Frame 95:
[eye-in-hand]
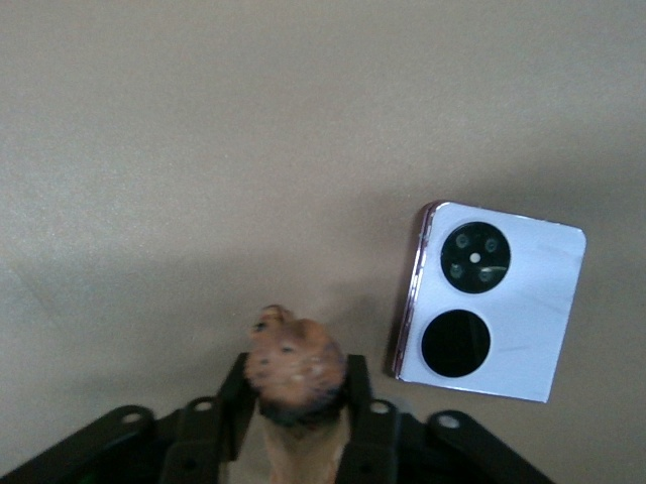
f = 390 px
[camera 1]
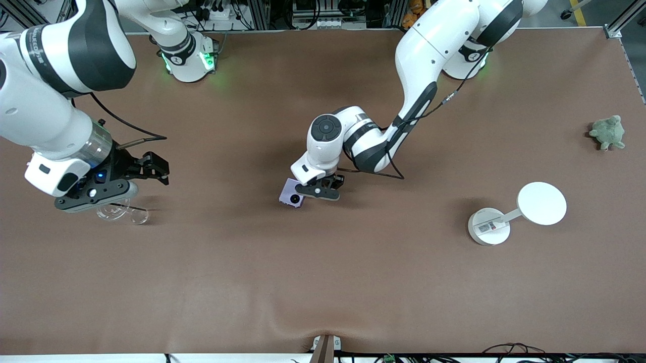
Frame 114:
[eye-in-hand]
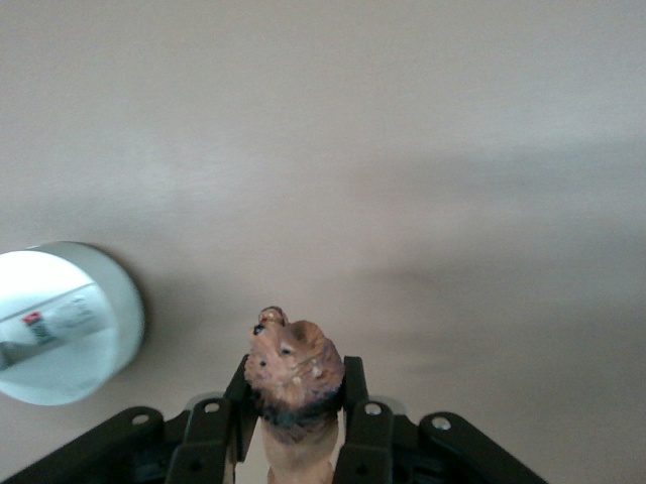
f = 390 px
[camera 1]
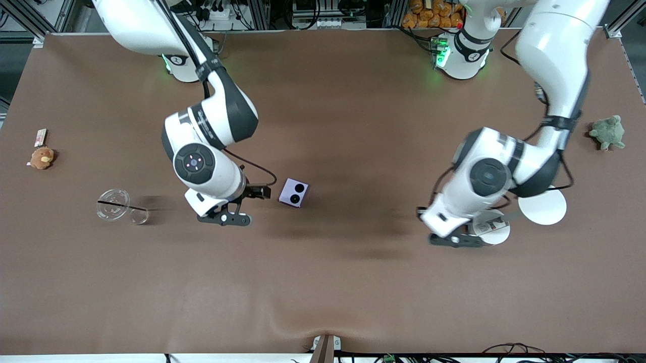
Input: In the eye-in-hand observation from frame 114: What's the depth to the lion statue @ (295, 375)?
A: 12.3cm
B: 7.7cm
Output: A: 12.3cm
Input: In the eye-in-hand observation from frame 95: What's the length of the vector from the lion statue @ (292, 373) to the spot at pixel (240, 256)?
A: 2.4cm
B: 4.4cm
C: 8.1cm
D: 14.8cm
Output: C: 8.1cm
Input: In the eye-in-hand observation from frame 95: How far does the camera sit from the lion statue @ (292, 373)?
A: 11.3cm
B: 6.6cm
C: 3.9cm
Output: A: 11.3cm
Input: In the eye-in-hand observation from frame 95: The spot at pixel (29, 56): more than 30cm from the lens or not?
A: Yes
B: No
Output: B: No
